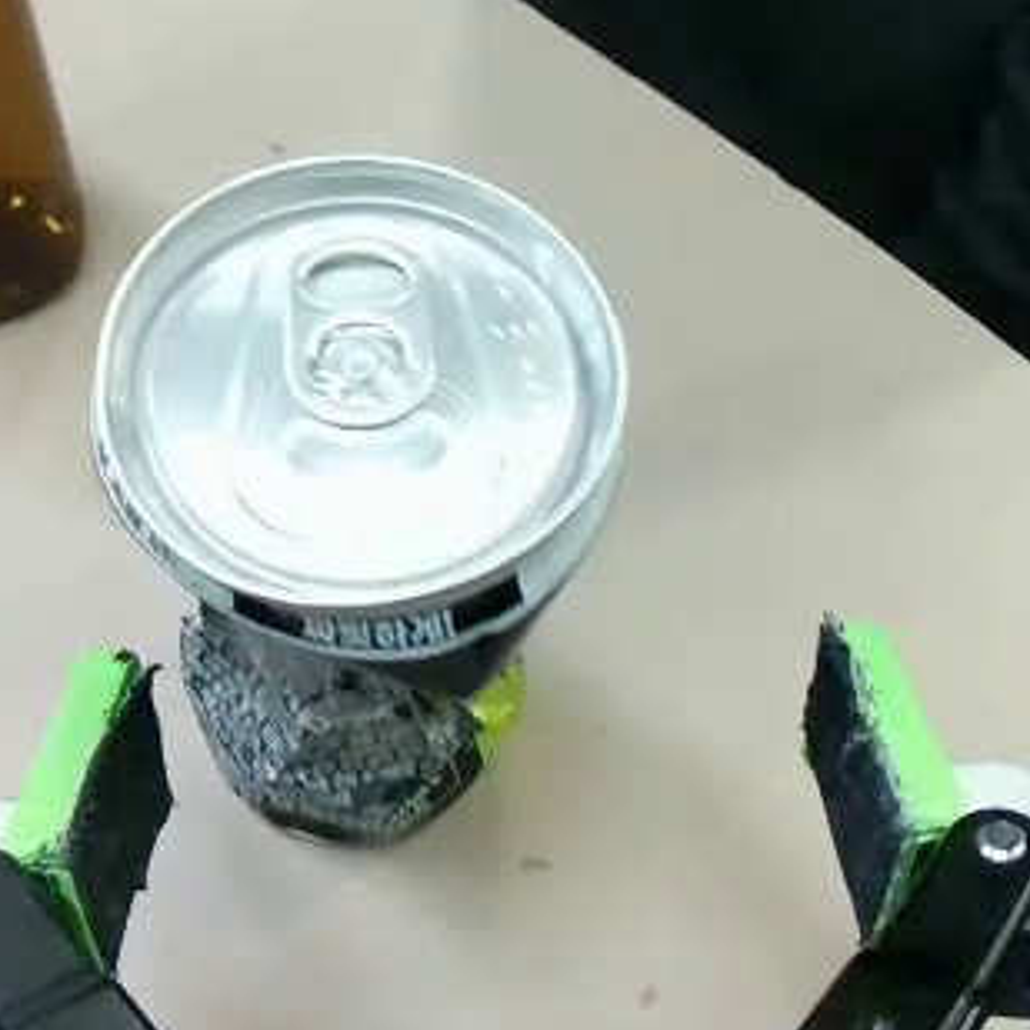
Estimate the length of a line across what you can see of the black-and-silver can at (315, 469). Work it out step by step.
Actual size ≈ 5.4 cm
Opposite edges: (97, 365), (563, 589)
Size in pixels = √((563 - 97)² + (589 - 365)²) = 517 px
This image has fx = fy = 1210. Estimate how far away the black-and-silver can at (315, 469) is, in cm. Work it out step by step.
Distance from the camera = focal length × actual size / size in pixels = 1210 × 5.4 / 517 = 12.6 cm
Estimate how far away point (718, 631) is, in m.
0.245
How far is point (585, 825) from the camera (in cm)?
21.9
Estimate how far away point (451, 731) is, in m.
0.193
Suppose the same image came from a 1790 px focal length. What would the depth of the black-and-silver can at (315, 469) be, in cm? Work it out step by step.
Distance from the camera = focal length × actual size / size in pixels = 1790 × 5.4 / 517 = 18.7 cm
